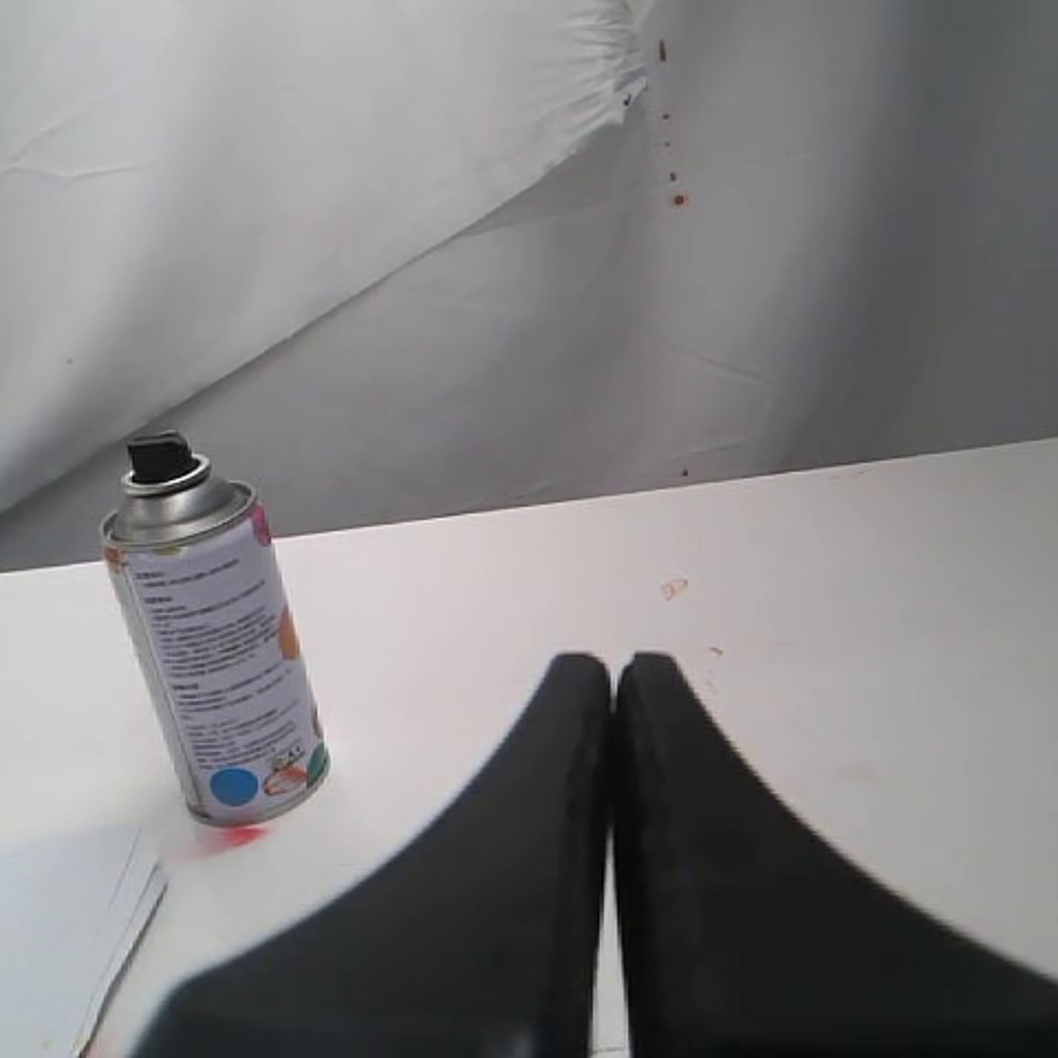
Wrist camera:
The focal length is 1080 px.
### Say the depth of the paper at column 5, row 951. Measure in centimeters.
approximately 39.8 centimeters

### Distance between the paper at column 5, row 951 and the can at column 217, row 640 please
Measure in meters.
approximately 0.131 meters

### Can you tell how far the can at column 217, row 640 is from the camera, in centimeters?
approximately 41.6 centimeters

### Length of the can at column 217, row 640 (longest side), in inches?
approximately 6.4 inches

